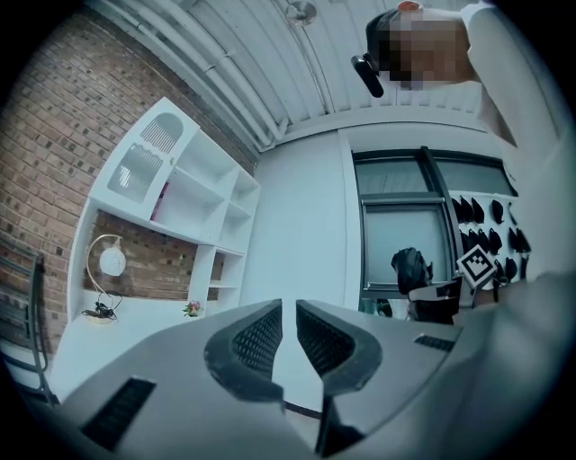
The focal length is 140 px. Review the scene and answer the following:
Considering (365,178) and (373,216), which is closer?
(373,216)

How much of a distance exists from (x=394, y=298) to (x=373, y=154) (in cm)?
166.5

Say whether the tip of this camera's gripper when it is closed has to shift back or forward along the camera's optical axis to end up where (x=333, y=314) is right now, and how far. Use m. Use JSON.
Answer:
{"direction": "back", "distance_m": 0.032}

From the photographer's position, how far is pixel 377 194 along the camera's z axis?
47.12 inches

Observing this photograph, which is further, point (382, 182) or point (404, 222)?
point (382, 182)

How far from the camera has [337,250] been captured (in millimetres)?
942

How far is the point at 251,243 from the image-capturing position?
1.290 metres

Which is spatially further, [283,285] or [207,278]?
[283,285]

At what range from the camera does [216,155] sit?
0.895 metres

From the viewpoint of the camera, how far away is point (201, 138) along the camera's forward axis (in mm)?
733

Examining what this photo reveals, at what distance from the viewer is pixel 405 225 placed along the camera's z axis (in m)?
1.070

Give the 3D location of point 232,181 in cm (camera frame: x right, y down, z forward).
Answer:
(-42.7, -37.0, 96.4)

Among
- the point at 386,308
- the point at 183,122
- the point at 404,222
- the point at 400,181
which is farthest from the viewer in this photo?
the point at 400,181

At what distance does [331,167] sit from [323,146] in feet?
1.204

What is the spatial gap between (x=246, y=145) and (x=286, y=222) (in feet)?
3.991

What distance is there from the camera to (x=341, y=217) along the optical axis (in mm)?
1016

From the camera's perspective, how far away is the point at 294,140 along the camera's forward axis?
1635 mm

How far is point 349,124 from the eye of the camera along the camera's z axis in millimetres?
1268

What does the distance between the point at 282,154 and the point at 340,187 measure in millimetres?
944

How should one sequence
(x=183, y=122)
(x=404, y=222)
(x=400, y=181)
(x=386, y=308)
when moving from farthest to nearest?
1. (x=400, y=181)
2. (x=404, y=222)
3. (x=386, y=308)
4. (x=183, y=122)

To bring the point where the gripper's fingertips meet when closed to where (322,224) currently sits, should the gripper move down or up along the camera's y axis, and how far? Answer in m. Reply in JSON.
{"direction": "up", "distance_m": 0.101}

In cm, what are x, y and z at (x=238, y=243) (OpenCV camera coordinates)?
(-42.4, 11.8, 112.0)

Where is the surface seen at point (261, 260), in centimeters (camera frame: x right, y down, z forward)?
(-24.1, 26.6, 117.5)

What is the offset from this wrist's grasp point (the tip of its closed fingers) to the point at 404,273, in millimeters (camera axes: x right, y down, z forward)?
(262, 48, 143)

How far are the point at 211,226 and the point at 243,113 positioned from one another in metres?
1.191

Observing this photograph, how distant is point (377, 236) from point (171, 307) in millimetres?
1790

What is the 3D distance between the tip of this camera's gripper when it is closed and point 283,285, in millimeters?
976
